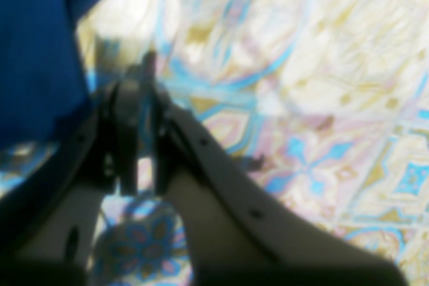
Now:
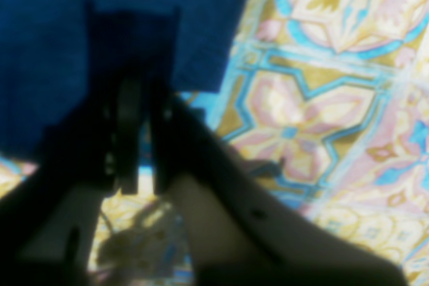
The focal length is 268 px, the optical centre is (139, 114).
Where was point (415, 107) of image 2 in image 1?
[287, 126]
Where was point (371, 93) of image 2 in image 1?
[245, 117]
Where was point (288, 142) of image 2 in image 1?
hidden
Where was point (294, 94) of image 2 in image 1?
hidden
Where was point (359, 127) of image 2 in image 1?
[241, 145]
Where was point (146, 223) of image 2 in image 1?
hidden
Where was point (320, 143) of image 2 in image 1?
hidden
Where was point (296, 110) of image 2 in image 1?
hidden
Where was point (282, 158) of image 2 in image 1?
hidden
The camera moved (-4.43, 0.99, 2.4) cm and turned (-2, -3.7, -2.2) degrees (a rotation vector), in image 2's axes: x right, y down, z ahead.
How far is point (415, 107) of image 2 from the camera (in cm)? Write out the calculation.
Match in image 1: (287, 126)
Lens distortion: too large to triangulate
Depth by eye ~ 14.4 cm
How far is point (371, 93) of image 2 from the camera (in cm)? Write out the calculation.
Match in image 1: (245, 117)
Lens distortion: small
Corrected for the turn = (245, 117) rotated by (2, 3.7, 2.2) degrees = (266, 112)
Disparity in x = 266 - 371 = -105 px
Pixels from centre = 266 - 139 = 127 px
Depth = (focal length * move right - pixels from centre * move ahead) / disparity = (268 * (-4.43) - 127 * 2.4) / (-105) = (-1187.24 - 304.8) / (-105) = -1492.04 / (-105) = 14.2 cm
